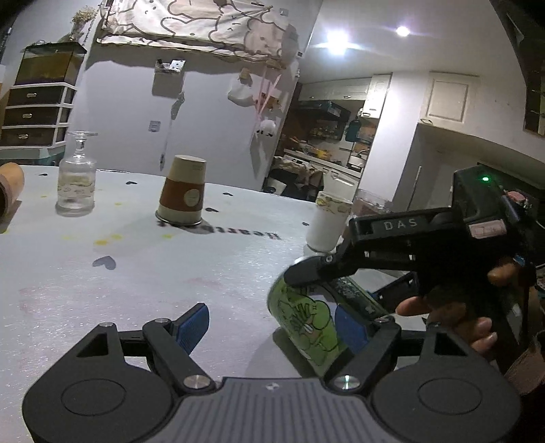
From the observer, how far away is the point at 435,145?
5.557 feet

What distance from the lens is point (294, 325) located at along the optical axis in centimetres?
17.8

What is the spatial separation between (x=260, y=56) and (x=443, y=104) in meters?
1.324

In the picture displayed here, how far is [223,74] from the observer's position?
1.028 meters

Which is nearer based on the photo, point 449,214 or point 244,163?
point 449,214

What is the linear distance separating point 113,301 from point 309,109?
3.418 m

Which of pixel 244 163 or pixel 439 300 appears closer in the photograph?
pixel 439 300

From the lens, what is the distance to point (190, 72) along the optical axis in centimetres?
96.3

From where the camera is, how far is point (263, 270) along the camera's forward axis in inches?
13.01

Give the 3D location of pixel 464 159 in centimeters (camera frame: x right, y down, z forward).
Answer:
(158.0, -73.0, 153.8)

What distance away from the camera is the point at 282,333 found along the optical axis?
228mm

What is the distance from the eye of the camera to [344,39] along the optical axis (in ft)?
4.759

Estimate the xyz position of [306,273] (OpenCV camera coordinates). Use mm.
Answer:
(24, 16, 171)

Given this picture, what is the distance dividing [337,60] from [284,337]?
8.637 feet

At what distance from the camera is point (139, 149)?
3.446 ft

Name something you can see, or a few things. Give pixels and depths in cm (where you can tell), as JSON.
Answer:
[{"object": "glass bottle", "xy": [76, 180]}, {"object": "white table", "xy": [136, 272], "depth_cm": 23.9}, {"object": "upside-down brown-banded paper cup", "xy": [184, 196], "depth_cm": 36.8}]

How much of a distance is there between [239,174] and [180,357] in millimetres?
1330

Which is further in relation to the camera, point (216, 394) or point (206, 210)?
point (206, 210)
